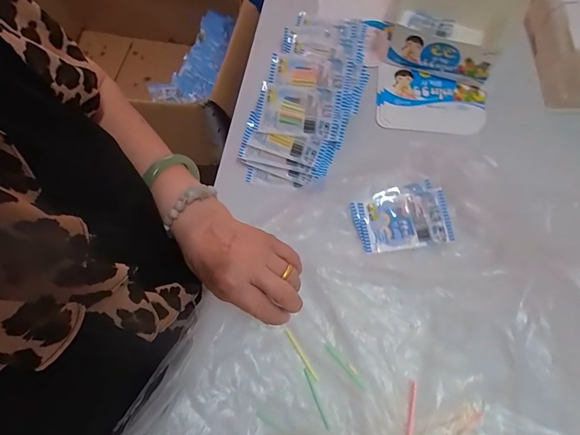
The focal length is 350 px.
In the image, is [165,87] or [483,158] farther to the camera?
[165,87]

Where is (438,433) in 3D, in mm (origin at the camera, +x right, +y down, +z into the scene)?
(153, 222, 360)

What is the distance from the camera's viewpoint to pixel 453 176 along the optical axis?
422 mm

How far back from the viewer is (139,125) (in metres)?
0.39

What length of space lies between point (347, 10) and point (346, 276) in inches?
17.99

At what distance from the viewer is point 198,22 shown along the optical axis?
0.82 metres

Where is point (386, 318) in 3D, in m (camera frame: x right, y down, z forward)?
(0.110, 0.114, 0.400)

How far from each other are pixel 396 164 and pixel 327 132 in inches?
3.79

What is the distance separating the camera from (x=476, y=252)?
1.323ft

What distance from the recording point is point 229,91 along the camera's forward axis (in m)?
0.79

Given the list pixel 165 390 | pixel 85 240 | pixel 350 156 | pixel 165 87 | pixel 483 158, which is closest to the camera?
pixel 85 240

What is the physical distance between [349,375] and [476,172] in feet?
0.89

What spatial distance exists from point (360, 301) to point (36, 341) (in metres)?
0.31

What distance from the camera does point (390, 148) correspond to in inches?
18.69

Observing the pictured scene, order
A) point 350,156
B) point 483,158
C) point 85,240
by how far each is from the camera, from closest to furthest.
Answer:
1. point 85,240
2. point 483,158
3. point 350,156

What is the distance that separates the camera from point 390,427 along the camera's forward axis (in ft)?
1.19

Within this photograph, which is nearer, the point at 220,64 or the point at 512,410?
the point at 512,410

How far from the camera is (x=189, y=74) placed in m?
0.74

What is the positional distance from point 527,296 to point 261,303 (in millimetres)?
271

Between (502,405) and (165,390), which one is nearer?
(165,390)

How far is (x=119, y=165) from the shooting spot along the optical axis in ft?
0.98

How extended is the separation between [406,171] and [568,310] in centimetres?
22.1

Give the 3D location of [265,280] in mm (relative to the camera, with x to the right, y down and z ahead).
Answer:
(-21, 55, 311)
